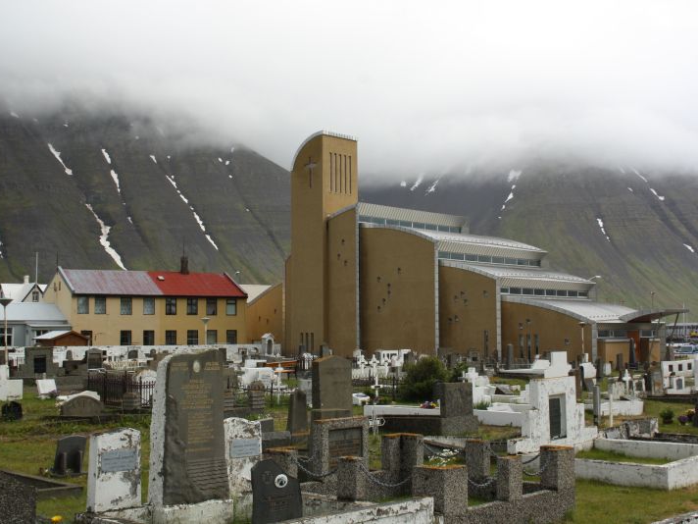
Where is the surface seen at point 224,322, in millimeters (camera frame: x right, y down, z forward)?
(-9623, 4678, 65309)

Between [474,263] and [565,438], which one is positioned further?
[474,263]

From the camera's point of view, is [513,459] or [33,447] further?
[33,447]

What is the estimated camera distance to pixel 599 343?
51.5 meters

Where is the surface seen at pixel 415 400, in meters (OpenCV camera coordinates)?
(2.34, 4.90, 29.85)

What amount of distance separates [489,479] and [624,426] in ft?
23.9

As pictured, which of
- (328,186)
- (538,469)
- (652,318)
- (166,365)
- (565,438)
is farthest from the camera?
(328,186)

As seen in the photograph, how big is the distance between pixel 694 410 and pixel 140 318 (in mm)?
43879

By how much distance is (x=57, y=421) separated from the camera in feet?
77.4

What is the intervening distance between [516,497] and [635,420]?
1120cm

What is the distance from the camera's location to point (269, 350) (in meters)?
63.2

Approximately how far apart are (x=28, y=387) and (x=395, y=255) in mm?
29813

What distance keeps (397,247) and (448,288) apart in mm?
5028

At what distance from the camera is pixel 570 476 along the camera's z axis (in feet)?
45.2

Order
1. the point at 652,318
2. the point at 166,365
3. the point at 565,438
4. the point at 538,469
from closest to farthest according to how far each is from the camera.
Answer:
1. the point at 166,365
2. the point at 538,469
3. the point at 565,438
4. the point at 652,318

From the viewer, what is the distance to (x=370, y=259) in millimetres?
61590

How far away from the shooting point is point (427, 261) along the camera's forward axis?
189ft

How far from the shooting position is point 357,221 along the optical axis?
61514 millimetres

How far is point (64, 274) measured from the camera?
59.2 meters

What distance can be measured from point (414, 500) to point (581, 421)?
875cm

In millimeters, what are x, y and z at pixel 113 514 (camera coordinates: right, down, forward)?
(-3234, 3463, 11526)

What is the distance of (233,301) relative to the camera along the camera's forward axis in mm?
65881

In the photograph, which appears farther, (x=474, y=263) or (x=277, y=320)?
(x=277, y=320)
